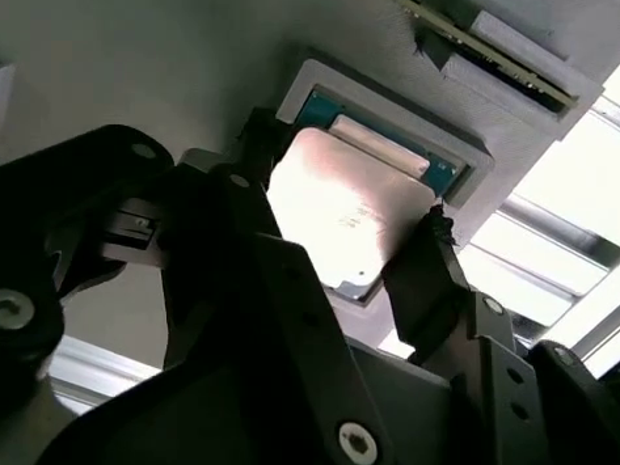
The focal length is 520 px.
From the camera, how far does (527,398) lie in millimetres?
89

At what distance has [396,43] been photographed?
0.13m

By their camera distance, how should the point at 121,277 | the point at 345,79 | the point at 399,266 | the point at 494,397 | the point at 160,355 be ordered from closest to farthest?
the point at 494,397 → the point at 345,79 → the point at 399,266 → the point at 121,277 → the point at 160,355

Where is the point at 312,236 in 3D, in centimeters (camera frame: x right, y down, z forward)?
(0.1, 0.1, 14.8)

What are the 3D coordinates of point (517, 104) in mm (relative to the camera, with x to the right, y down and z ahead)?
(47, -29, 118)

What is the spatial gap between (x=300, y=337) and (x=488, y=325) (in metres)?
0.05

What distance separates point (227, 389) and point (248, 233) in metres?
0.03

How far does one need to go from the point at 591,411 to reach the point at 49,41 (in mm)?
151

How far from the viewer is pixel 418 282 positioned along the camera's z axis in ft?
0.46

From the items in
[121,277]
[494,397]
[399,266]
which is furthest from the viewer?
[121,277]

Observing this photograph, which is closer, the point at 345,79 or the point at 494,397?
the point at 494,397

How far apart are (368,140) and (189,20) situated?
5.5 centimetres

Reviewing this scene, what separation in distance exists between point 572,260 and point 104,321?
16.7 cm

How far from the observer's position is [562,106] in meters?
0.12

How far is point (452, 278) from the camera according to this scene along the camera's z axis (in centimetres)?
12.8

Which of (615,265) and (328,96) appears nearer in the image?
(328,96)

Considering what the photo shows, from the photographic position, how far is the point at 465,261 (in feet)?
0.59

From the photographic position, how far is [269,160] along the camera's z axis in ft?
0.42

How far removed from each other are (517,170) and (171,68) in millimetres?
103

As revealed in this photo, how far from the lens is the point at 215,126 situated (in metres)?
0.15

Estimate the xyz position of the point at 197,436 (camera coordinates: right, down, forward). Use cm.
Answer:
(-1.4, 2.5, 6.3)

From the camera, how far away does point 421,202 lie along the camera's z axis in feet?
0.47
